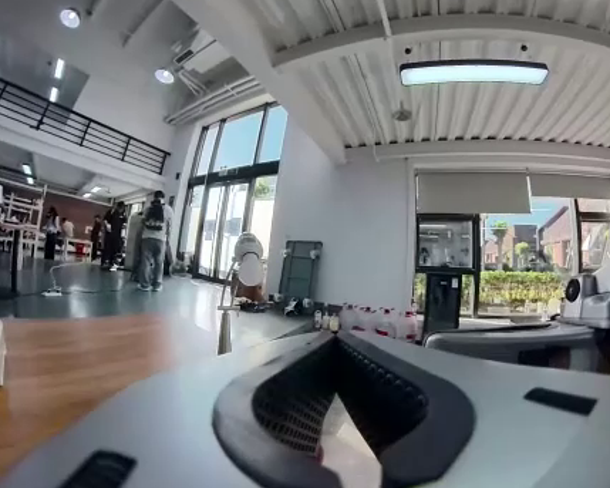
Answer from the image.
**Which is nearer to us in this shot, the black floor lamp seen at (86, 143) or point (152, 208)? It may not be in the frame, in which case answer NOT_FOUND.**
NOT_FOUND

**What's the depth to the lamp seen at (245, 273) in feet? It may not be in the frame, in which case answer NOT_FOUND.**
1.3 ft

